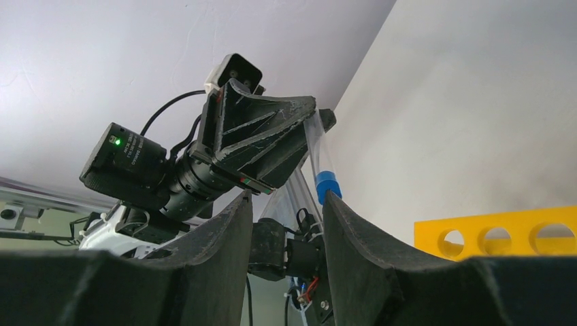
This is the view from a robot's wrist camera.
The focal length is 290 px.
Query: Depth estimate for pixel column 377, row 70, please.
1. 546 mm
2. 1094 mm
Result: 1
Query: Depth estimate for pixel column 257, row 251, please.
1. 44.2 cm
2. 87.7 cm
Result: 1
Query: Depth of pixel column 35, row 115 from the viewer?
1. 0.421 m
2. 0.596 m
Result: 2
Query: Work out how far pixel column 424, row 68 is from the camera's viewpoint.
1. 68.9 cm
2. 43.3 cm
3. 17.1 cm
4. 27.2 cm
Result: 2
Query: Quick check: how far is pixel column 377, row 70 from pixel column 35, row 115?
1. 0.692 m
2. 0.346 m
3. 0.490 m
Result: 1
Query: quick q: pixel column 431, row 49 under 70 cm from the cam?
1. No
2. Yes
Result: 2
